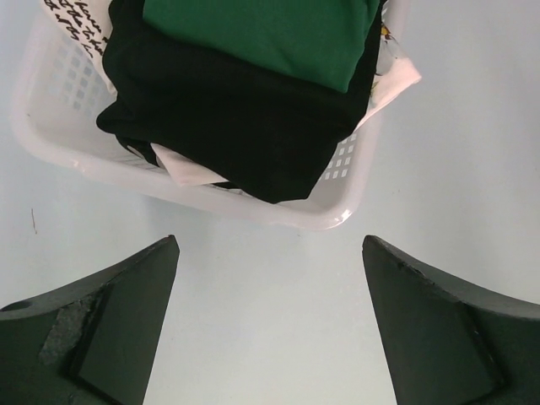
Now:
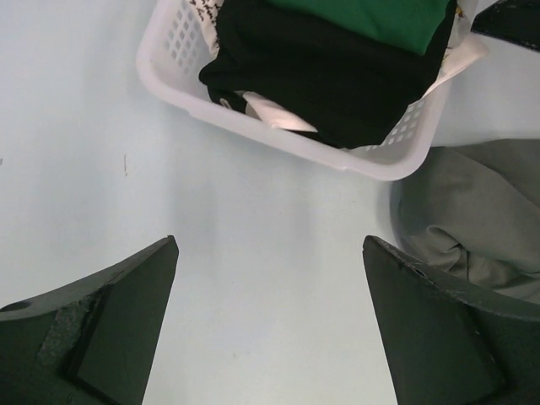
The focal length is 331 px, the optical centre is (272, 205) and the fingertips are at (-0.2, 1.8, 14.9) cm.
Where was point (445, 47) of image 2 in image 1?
[374, 74]
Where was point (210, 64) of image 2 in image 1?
[106, 110]
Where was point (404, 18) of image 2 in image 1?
[319, 53]
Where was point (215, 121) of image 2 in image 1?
[113, 181]
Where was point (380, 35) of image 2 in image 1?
[295, 70]
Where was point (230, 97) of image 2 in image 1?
[140, 145]
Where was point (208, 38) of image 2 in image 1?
[104, 76]
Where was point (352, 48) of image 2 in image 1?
[265, 86]
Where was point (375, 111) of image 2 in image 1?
[299, 158]
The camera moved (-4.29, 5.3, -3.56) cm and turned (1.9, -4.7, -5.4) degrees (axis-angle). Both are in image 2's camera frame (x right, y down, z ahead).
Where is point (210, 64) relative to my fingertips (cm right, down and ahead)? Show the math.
In image 1: (106, 110)
Lens distortion: small
Corrected for the turn = (106, 110) rotated by (-1.9, 4.7, 5.4) degrees = (149, 112)
Parallax in x = 149 - 210 = -61 px
Pixels from centre = 149 - 272 = -123 px
Depth = (focal length * move right - pixels from centre * move ahead) / parallax = (331 * (-4.29) - (-123) * (-3.56)) / (-61) = (-1419.99 - 437.88) / (-61) = -1857.87 / (-61) = 30.5 cm
Right of the camera = (x - centre x) * depth / focal length = (210 - 272) * 30.5 / 331 = -5.7 cm
Down from the camera = (y - centre y) * depth / focal length = (64 - 205) * 30.5 / 331 = -13.0 cm
From the fingertips = (right, down, depth) - fingertips = (-5.7, -13.0, 30.5) - (-0.2, 1.8, 14.9) = (-5.5, -14.8, 15.6) cm
If I closed now, would that point be between the fingertips? no
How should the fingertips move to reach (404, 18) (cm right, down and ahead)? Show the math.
In image 1: (319, 53)
Lens distortion: small
Corrected for the turn = (319, 53) rotated by (-1.9, 4.7, 5.4) degrees = (360, 70)
Parallax in y = 70 - 18 = 52 px
Pixels from centre = 70 - 205 = -135 px
Depth = (focal length * move down - pixels from centre * move ahead) / parallax = (331 * 5.3 - (-135) * (-3.56)) / 52 = (1754.3 - 480.6) / 52 = 1273.7 / 52 = 24.5 cm
Right of the camera = (x - centre x) * depth / focal length = (404 - 272) * 24.5 / 331 = 9.8 cm
Down from the camera = (y - centre y) * depth / focal length = (18 - 205) * 24.5 / 331 = -13.8 cm
From the fingertips = (right, down, depth) - fingertips = (9.8, -13.8, 24.5) - (-0.2, 1.8, 14.9) = (10.0, -15.6, 9.6) cm
If I closed now, would that point be between the fingertips? no
